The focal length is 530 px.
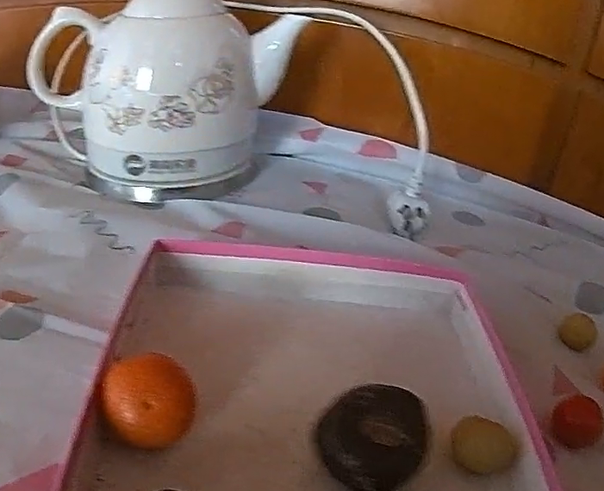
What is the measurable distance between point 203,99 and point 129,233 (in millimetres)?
115

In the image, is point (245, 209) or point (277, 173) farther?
point (277, 173)

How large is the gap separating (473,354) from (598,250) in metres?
0.268

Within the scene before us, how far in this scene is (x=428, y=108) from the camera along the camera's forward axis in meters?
0.508

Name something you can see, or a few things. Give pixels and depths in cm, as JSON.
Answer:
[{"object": "pink-rimmed tray", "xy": [411, 342], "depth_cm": 28.9}]

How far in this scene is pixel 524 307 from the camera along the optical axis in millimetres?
343

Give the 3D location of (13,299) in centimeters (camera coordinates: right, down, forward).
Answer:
(-17.2, 2.5, 28.2)

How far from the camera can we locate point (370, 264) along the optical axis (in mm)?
311

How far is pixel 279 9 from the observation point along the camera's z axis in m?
0.496

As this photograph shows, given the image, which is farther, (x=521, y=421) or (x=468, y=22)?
(x=468, y=22)

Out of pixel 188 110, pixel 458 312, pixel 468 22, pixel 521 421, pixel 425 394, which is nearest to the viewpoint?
pixel 521 421

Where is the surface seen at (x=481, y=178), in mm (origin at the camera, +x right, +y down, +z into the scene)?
(170, -69, 486)

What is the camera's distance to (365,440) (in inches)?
7.57

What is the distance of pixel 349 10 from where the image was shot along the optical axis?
0.490 meters

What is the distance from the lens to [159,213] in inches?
15.03

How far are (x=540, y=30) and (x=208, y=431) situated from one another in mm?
458

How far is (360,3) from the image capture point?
1.568ft

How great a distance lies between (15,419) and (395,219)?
31.2 cm
